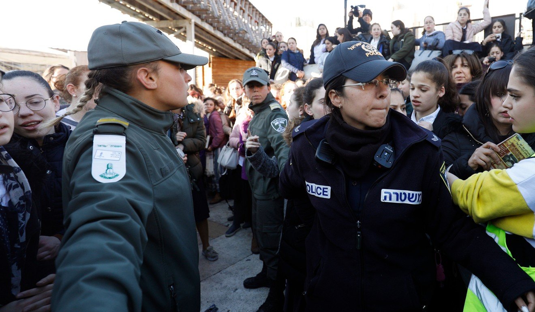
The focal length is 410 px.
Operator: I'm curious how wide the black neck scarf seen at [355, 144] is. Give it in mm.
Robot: 178 millimetres
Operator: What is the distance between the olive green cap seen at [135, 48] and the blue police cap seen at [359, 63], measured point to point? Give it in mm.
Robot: 520 millimetres
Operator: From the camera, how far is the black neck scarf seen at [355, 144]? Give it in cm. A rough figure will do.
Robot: 100 centimetres
